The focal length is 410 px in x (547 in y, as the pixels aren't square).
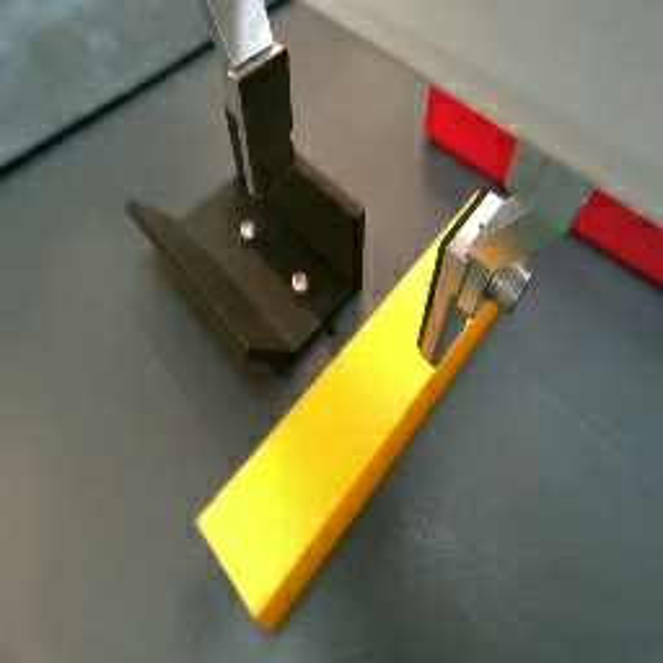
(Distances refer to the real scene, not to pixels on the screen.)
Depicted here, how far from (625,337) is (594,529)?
0.305ft

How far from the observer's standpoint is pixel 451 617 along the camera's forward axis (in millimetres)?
173

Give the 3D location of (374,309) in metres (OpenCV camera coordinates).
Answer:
(0.031, -0.010, 0.248)

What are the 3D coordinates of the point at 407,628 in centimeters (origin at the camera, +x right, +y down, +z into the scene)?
(3.6, 9.6, 17.2)

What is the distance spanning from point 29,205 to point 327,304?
24.4 centimetres

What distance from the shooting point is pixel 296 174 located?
0.237 metres

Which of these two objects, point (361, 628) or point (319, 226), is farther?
point (319, 226)

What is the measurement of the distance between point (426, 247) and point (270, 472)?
0.160 m

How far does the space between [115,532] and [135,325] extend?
96 mm

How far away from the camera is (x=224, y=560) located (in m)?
0.153

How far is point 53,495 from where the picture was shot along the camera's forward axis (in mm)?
206

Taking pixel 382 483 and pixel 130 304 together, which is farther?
pixel 130 304

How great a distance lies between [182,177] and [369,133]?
0.150 m

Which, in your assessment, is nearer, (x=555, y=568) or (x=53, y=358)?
(x=555, y=568)

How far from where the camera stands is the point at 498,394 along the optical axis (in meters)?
0.219

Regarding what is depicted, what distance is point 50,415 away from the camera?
226 mm

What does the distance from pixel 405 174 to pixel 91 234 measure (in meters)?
0.232

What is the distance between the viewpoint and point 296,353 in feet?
0.756

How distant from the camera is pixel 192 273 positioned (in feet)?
0.728

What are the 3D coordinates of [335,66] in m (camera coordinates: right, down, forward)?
(0.011, -0.186, 0.376)

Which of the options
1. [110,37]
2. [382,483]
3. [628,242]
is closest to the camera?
[382,483]

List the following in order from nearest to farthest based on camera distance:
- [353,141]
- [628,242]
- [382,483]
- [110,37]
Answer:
1. [382,483]
2. [628,242]
3. [353,141]
4. [110,37]

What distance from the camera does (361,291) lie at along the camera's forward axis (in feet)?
0.836
